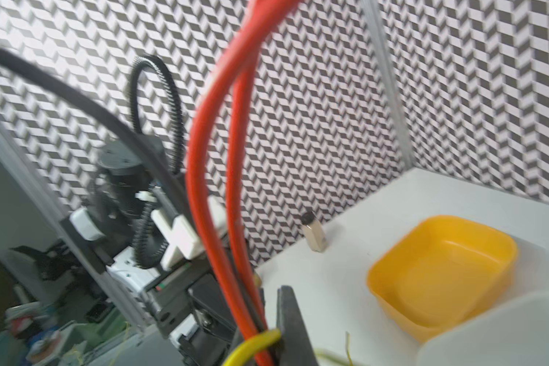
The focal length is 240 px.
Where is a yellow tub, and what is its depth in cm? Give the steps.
Location: (442, 275)
Opposite edges: (393, 319), (494, 229)
Size in the image = sqrt((494 - 393)^2 + (319 - 229)^2) = 135 px
True size: about 26.4 cm
Depth = focal length * true size / size in the image = 240 * 26.4 / 135 = 46.9 cm
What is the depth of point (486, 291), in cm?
39.9
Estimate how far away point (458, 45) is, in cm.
57.7
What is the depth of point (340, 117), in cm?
80.3
